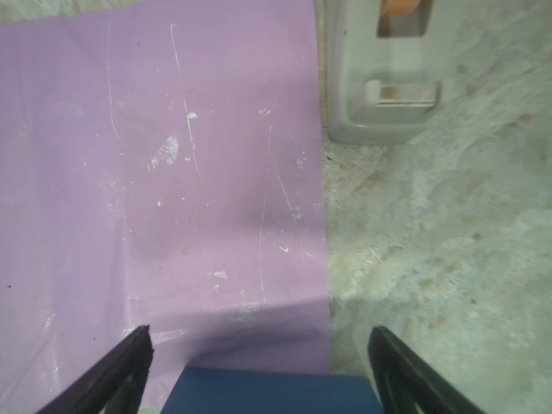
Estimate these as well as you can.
Exercise: find the lateral displacement from the fingertips to the gift box seen at (269, 390).
Answer:
7 millimetres right
Looking down the gripper's axis, how far ahead of the tips is the gift box seen at (269, 390)?
Answer:
20 millimetres
What's the vertical misalignment between the gripper heading and the gift box seen at (269, 390), seen in the wrist cam?
a. 74 millimetres down
b. 74 millimetres up
Answer:
a
